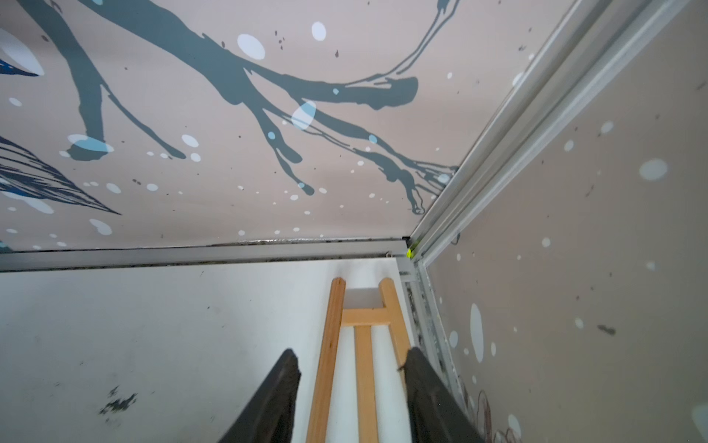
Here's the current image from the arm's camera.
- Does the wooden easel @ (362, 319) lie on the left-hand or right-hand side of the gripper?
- It's right for the wooden easel @ (362, 319).
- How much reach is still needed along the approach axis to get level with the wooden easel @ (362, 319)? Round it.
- About 16 centimetres.
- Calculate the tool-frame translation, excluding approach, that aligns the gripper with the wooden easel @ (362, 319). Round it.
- Go 1 centimetre to the right and 15 centimetres down.
